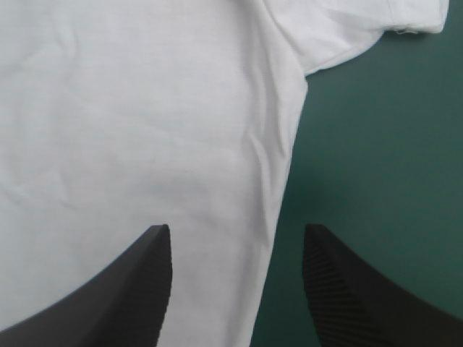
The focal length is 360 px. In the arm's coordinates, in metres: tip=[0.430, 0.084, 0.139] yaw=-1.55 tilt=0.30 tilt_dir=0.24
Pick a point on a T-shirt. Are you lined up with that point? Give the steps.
T-shirt: pixel (150, 112)
Spot straight below the gripper: (240, 212)
Gap right in the picture ≈ -0.046 m
Gap up in the picture ≈ 0.049 m
Picture right, in the arm's axes = (cos(yaw), sin(yaw)) = (cos(-1.55), sin(-1.55)) = (0.021, -1.000)
Picture up, in the arm's axes = (-sin(yaw), cos(yaw)) = (1.000, 0.021)
Move = gap right · picture right + gap up · picture up = -0.046 · (0.021, -1.000) + 0.049 · (1.000, 0.021) = (0.048, 0.047) m
Goal = tip + move = (0.430, 0.084) + (0.048, 0.047) = (0.478, 0.131) m
Distance to move = √(0.048² + 0.047²) = 0.067 m
Lined up (within 0.02 m)? 0.067 ≥ 0.02, so no
